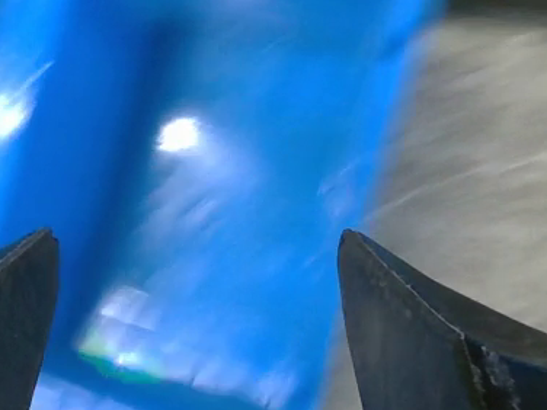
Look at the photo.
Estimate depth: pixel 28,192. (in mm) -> approx. 236 mm
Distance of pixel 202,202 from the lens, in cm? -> approx. 32.5 cm
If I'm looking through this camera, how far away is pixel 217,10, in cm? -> approx. 29.8 cm
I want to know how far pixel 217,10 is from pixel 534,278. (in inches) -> approx. 8.6 in
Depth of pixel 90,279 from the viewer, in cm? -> approx. 32.5 cm
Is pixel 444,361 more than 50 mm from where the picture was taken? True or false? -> true
